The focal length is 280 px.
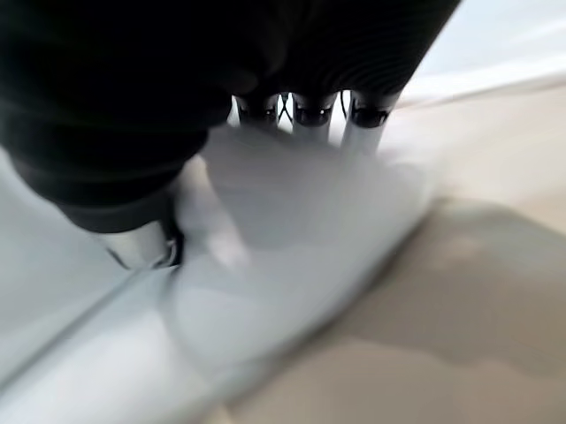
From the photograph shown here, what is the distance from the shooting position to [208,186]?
99 mm

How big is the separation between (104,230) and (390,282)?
0.139 meters

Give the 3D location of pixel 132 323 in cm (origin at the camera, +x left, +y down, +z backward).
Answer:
(7.7, 5.5, -15.8)

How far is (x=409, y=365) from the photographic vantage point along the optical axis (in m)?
0.102

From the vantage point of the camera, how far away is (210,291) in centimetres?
9.4

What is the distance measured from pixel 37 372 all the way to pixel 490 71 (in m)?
0.291

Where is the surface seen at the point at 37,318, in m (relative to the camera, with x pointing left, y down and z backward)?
(0.147, 0.059, -0.177)

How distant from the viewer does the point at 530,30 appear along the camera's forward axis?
0.131m

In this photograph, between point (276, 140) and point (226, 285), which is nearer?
point (226, 285)

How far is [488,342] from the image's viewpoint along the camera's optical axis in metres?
0.114

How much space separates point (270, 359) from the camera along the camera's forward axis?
7.6 cm

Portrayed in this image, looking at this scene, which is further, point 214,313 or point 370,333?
point 370,333

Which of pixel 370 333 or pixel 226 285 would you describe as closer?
pixel 226 285

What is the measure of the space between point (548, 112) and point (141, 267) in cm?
20.8

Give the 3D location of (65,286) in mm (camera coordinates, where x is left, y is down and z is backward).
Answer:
(134, 40, -183)

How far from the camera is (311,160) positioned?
0.559 ft

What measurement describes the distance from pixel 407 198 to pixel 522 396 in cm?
10.6

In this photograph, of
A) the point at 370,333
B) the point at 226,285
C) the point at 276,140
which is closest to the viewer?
the point at 226,285

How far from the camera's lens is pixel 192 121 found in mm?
48

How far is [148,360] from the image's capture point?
14.6 cm

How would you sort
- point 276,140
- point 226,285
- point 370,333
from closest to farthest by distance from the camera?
point 226,285, point 370,333, point 276,140

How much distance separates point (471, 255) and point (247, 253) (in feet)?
0.344
